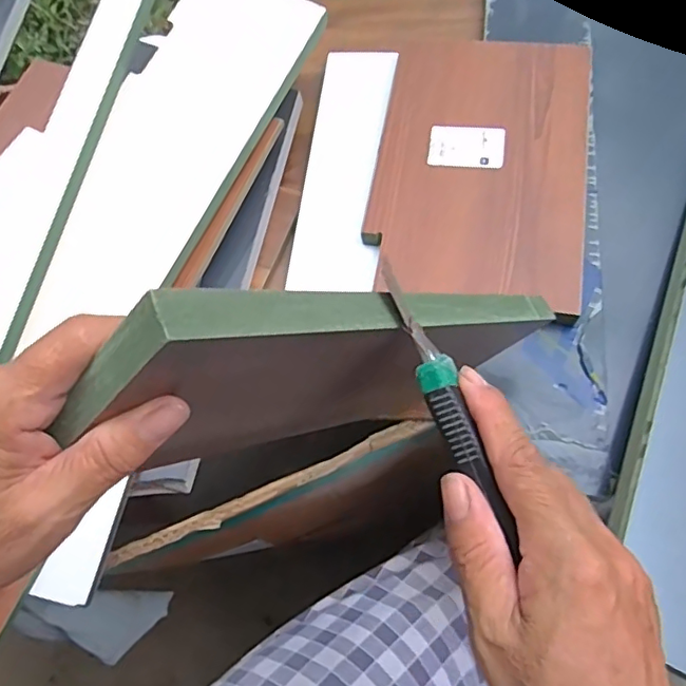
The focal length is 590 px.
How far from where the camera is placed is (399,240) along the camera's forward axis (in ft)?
1.504

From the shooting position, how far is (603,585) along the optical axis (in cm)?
19.2

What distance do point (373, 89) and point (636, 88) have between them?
232 millimetres

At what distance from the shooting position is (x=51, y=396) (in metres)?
0.187

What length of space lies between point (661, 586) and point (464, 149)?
350 mm

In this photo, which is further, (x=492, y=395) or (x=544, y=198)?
(x=544, y=198)

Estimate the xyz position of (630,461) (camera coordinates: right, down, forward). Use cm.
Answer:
(17.3, 7.1, 35.7)

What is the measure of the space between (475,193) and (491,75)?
0.422ft

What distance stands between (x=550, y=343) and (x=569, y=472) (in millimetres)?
92

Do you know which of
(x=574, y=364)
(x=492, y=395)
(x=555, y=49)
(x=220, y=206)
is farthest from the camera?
(x=555, y=49)

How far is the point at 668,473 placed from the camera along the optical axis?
421 millimetres

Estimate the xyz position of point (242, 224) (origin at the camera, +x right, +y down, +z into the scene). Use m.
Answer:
(-0.083, -0.098, 0.488)

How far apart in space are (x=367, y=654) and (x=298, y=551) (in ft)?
2.022

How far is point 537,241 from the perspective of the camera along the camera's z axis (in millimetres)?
446

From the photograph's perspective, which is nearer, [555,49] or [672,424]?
[672,424]

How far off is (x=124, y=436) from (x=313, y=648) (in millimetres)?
320

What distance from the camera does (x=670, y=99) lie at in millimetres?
507

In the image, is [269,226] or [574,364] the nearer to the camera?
[574,364]

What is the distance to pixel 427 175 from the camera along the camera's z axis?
1.591 ft

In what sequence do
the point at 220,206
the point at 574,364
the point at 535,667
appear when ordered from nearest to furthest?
1. the point at 535,667
2. the point at 574,364
3. the point at 220,206

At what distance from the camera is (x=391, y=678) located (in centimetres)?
42.4

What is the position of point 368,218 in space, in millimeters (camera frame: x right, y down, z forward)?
(20, -98, 471)

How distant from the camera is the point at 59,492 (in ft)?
0.621
